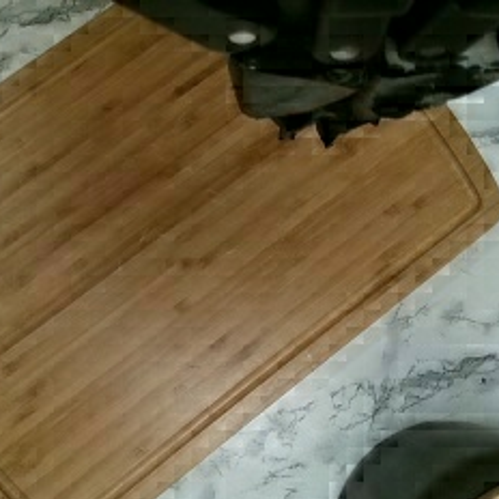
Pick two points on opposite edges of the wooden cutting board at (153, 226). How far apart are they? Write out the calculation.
True span ≈ 29.3 cm
Endpoints: (35, 62), (276, 397)
Span in pixels = √((276 - 35)² + (397 - 62)²) = 413 px
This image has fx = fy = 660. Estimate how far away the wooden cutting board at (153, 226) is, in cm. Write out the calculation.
Depth = focal length × true span / span in pixels = 660 × 29.3 / 413 = 46.8 cm
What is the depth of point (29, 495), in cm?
43.4
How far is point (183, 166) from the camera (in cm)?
46.7
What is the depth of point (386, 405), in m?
0.453
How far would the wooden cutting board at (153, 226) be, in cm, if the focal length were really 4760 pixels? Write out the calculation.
Depth = focal length × true span / span in pixels = 4760 × 29.3 / 413 = 337.7 cm
